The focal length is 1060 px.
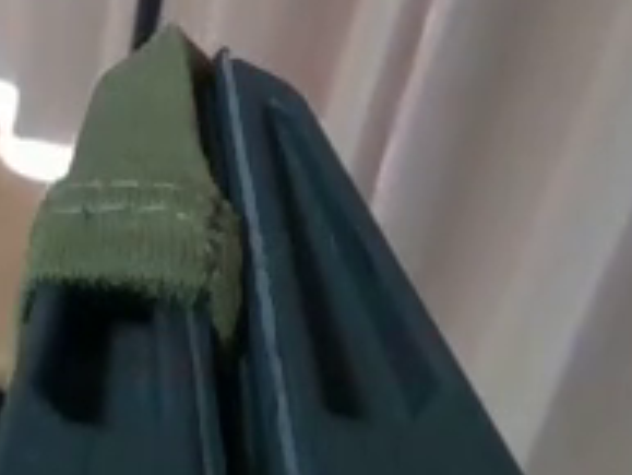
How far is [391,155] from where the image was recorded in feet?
3.031

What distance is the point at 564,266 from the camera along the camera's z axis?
869 millimetres

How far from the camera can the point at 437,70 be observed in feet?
2.739

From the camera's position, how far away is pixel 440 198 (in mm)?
900

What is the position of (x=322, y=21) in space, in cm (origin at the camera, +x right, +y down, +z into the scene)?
(0.4, -18.1, 89.4)

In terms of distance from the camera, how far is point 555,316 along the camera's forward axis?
901 millimetres

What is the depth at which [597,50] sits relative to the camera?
0.760 metres

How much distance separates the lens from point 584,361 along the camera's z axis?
896mm

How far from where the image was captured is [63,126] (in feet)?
4.400

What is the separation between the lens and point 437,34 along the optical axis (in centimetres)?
83.5
